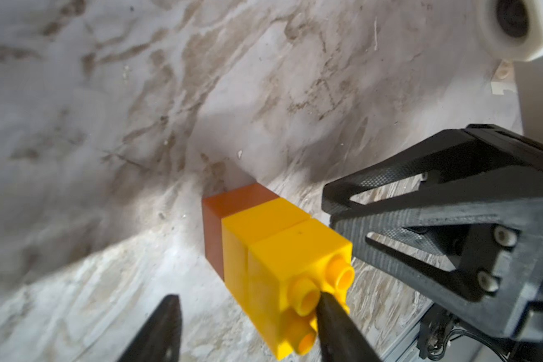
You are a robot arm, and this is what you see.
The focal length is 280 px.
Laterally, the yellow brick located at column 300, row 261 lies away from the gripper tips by 1.6 cm to the right.
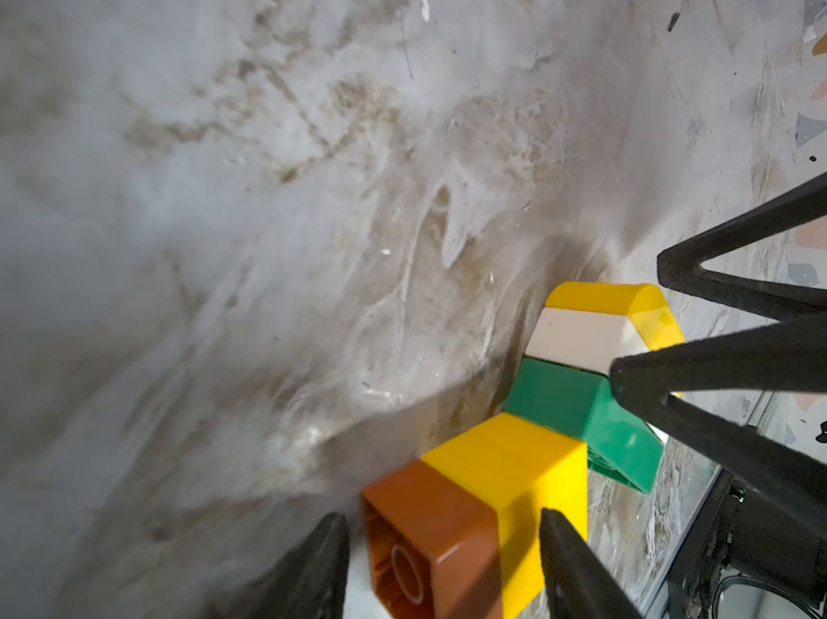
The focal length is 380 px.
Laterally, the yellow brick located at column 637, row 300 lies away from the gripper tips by 6.5 cm to the right.
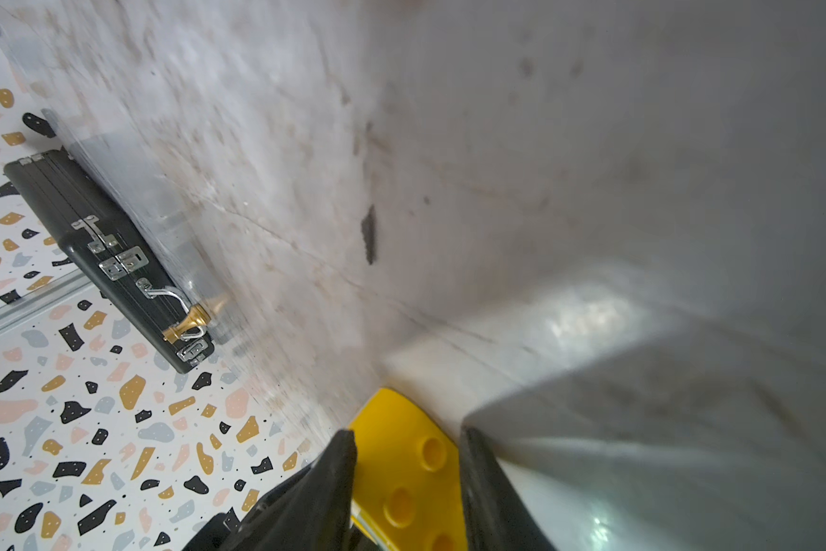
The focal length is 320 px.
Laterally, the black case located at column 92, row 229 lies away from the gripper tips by 35.3 cm to the left.
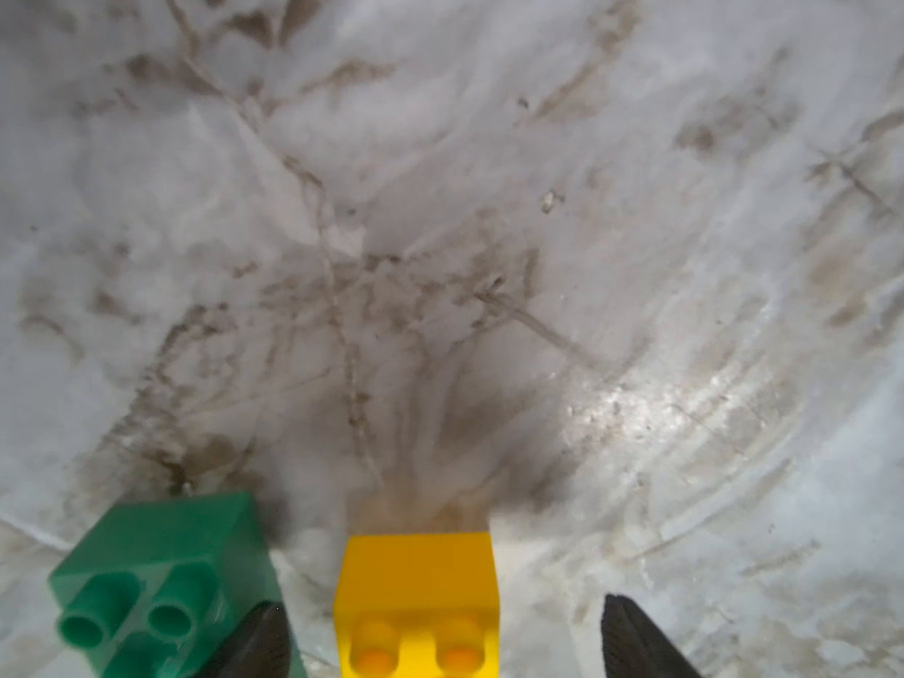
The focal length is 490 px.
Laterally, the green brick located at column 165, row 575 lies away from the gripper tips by 5.1 cm to the left.
